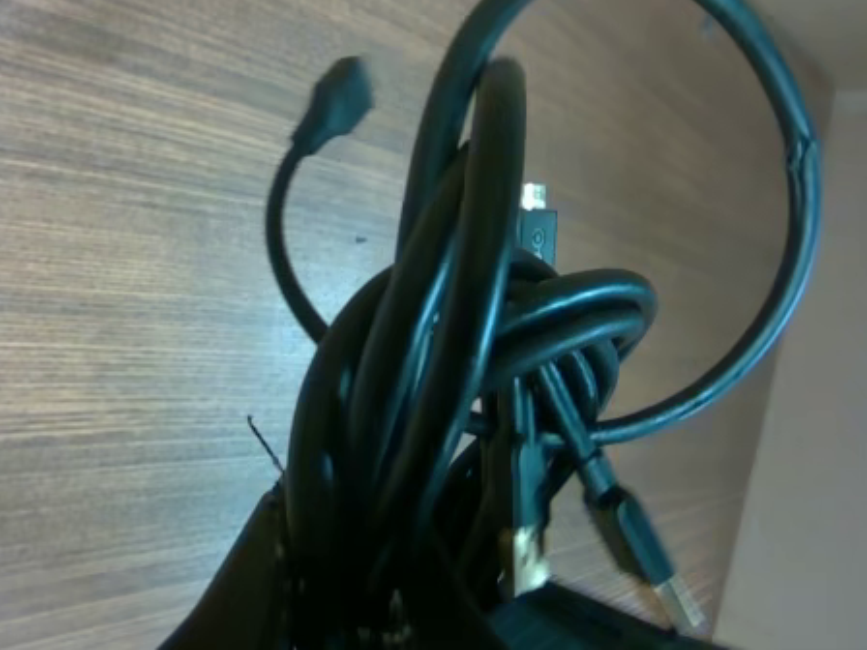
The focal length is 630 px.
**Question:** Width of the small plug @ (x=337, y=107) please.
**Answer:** Something like 2.8 centimeters.

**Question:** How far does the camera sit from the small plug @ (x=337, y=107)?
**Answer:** It's roughly 31.0 centimeters from the lens.

